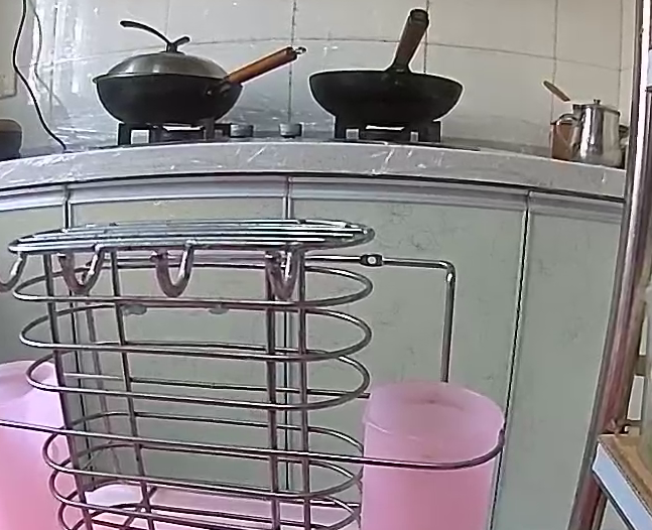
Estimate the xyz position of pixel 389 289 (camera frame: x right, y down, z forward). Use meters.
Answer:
(0.107, 0.041, 1.051)

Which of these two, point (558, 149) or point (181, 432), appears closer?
point (181, 432)

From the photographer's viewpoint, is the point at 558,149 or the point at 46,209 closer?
the point at 46,209

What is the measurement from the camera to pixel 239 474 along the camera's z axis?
1.117 metres

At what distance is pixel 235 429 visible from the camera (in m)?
1.106

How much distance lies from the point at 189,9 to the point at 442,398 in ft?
5.064

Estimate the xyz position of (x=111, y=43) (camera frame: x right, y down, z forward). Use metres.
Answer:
(-0.581, -0.629, 1.563)

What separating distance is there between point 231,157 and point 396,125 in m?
0.411

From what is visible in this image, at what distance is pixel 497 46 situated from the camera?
151.9 cm

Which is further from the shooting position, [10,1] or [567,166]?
[10,1]

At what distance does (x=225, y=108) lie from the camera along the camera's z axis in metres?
1.323

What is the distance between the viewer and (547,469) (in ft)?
3.580

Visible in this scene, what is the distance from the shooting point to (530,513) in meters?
1.112

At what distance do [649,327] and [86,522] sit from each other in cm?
45.9

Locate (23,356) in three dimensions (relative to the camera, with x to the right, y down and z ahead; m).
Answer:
(-0.592, 0.148, 1.106)

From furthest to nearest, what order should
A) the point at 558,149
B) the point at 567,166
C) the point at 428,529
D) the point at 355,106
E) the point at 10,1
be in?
1. the point at 10,1
2. the point at 558,149
3. the point at 355,106
4. the point at 567,166
5. the point at 428,529

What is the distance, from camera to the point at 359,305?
3.462 feet

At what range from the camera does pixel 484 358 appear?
1.060 meters

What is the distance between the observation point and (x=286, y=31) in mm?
1545

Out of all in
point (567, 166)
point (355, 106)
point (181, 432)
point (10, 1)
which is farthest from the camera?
point (10, 1)

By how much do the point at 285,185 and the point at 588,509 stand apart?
68.7cm

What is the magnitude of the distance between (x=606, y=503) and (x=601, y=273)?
0.528m

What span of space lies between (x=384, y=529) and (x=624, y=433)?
0.431m
